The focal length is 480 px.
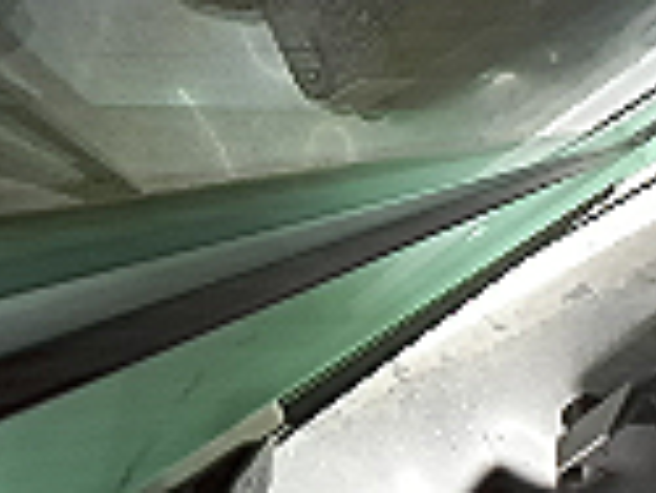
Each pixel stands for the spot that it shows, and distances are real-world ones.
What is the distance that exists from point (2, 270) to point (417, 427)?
109.0cm

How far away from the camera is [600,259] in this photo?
0.84 meters

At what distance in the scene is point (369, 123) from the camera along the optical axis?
0.20 meters

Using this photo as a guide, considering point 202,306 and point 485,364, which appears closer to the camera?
point 202,306

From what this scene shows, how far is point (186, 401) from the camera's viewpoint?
0.545 feet

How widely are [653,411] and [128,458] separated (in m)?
0.75

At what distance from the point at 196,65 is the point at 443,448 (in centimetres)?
107.7

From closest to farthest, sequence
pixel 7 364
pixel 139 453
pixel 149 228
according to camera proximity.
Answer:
pixel 7 364, pixel 149 228, pixel 139 453

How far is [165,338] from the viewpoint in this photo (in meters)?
0.12

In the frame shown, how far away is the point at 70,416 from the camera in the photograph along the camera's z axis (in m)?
0.12

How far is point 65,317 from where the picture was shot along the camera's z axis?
0.11 metres

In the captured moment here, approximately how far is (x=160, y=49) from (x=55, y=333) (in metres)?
0.07

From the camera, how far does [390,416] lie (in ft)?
3.65

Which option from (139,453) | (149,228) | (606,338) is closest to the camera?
(149,228)

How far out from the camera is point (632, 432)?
26.01 inches

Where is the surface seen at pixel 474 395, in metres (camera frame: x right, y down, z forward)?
(0.313, 0.319, 0.990)

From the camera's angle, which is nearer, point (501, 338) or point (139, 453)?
point (139, 453)

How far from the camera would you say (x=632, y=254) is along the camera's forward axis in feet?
2.66

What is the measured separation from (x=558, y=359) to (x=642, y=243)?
0.859 ft

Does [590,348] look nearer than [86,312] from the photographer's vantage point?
No

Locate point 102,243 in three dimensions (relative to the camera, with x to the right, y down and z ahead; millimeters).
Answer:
(-55, -1, 120)

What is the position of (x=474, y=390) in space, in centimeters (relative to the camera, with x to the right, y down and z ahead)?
(31.3, 30.8, 99.0)
